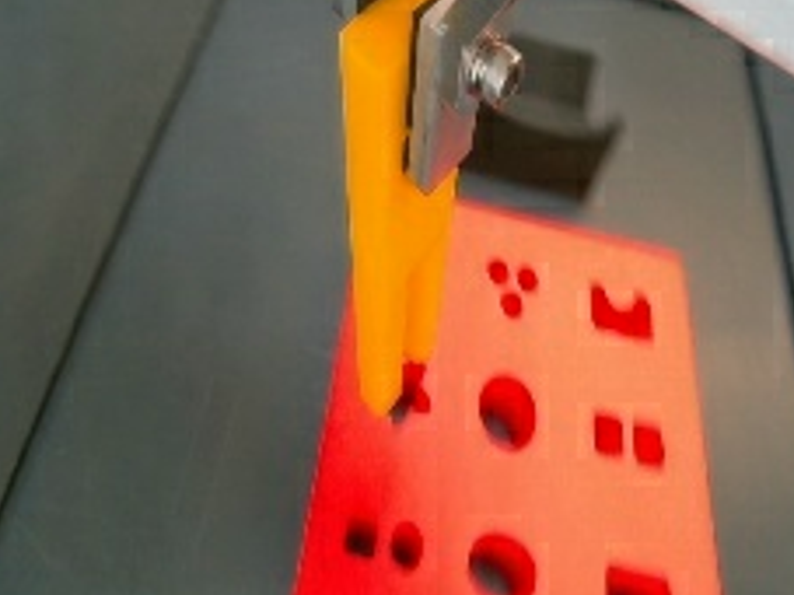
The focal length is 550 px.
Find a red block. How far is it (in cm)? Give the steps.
Location: (536, 502)
Edges: (323, 444), (701, 444)
Size in pixels = 701 - 323 = 378 px
Actual size ~ 22.9 cm
Distance from the camera = focal length * actual size / size in pixels = 550 * 22.9 / 378 = 33.3 cm
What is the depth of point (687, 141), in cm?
50.4
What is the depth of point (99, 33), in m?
0.425
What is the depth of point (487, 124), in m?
0.431
